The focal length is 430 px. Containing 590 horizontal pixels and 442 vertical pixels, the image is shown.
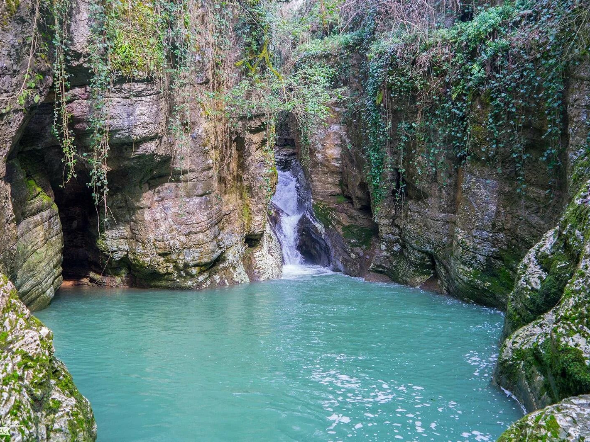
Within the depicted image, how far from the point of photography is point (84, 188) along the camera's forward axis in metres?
10.1

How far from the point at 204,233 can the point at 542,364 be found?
7.51 meters

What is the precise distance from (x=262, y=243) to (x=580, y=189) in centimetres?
815

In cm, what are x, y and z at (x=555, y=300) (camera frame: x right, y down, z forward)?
(284, 87, 471)

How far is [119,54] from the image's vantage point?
777cm

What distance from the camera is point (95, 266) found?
34.8 ft

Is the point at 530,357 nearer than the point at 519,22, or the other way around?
the point at 530,357

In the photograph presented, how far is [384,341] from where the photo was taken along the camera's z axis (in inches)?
239

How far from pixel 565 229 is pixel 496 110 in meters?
3.80

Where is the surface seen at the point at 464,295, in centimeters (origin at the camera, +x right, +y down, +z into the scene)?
(343, 151, 873)

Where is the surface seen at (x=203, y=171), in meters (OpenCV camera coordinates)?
(-2.09, -1.12, 9.96)

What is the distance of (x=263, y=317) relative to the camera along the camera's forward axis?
746 cm

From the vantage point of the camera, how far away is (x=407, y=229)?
418 inches

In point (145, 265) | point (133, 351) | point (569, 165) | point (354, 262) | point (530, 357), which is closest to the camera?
point (530, 357)

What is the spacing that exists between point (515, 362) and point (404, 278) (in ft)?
21.1

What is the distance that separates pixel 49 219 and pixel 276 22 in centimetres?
688

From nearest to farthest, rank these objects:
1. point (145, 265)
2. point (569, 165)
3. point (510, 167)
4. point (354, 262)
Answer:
point (569, 165), point (510, 167), point (145, 265), point (354, 262)

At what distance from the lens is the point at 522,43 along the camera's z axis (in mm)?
7462

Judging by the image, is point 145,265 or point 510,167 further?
point 145,265

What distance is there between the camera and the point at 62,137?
323 inches

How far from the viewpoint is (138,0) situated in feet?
26.3

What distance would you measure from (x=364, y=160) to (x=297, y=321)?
5984 mm

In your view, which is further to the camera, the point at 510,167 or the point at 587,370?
the point at 510,167
